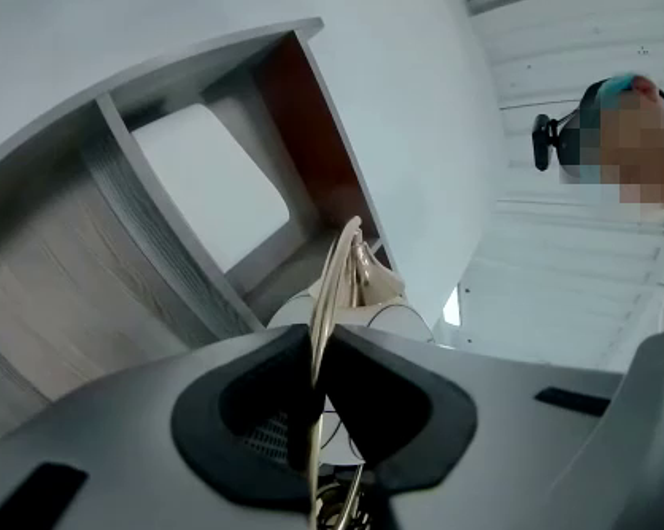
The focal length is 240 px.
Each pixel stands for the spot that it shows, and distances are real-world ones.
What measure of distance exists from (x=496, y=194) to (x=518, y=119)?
1.871 feet

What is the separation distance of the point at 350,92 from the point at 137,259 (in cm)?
49.5

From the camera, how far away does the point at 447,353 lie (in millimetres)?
85

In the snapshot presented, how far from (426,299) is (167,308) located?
0.775 m

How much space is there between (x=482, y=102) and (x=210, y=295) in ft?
4.665

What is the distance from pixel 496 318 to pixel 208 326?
3644 millimetres

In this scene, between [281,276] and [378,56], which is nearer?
[281,276]

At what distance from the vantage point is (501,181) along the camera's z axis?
131.6 cm

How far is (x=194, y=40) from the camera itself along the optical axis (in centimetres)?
21.3

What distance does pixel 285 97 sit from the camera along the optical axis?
0.915ft

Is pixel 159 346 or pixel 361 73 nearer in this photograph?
pixel 159 346

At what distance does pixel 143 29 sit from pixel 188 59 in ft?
0.605

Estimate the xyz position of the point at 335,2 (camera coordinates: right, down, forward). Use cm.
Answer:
(2.4, -56.4, 32.7)

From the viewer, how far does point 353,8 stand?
0.359 meters

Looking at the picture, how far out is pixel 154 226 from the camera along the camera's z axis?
255 millimetres

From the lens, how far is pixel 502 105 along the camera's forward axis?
1.143m

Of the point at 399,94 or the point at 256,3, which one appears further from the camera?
the point at 399,94

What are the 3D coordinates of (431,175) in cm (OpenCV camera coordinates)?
(31.8, -27.1, 69.1)

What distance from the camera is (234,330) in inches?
14.59

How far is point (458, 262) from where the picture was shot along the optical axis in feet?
3.199

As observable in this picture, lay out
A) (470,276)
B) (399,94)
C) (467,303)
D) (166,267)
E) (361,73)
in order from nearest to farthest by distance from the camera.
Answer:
(166,267)
(361,73)
(399,94)
(470,276)
(467,303)

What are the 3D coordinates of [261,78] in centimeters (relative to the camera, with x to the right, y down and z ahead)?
(-10.5, -27.8, 27.9)

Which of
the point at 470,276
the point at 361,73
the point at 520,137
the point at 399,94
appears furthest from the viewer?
the point at 470,276
